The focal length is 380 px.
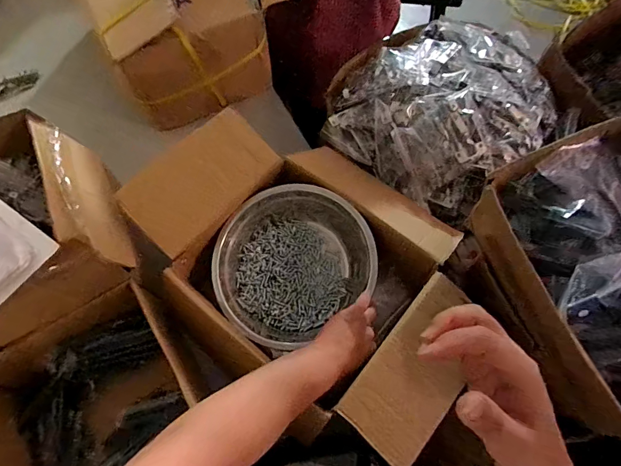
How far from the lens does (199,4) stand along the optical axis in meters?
0.71

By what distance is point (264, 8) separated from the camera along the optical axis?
0.70 meters

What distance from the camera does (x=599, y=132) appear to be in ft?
1.60

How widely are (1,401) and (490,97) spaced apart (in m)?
0.91

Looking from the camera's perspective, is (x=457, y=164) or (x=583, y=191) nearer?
(x=583, y=191)

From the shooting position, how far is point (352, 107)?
0.74 metres

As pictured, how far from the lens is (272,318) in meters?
0.60

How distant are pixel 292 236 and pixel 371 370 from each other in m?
0.26

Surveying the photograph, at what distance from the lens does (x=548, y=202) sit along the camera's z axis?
478mm

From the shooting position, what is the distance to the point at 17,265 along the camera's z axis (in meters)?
0.41

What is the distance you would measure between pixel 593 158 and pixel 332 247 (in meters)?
0.38

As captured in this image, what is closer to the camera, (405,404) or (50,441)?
(405,404)

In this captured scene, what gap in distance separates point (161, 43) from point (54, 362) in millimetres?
541

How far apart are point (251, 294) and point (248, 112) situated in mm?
396

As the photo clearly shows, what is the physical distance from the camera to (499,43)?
31.72 inches

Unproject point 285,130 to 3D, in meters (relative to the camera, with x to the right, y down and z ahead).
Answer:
(-0.053, -0.220, 0.822)

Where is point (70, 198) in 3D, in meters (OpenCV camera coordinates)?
(-0.314, -0.044, 0.498)

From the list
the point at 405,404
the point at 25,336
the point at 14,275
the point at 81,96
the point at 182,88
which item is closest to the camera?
the point at 14,275

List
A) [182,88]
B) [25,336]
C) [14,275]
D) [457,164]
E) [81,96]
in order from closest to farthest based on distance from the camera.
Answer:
[14,275], [25,336], [457,164], [182,88], [81,96]

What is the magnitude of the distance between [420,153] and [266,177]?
10.52 inches

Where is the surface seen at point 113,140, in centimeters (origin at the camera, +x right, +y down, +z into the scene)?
(-46.7, -21.9, 90.5)

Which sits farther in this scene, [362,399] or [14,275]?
[362,399]

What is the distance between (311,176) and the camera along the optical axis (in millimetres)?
623
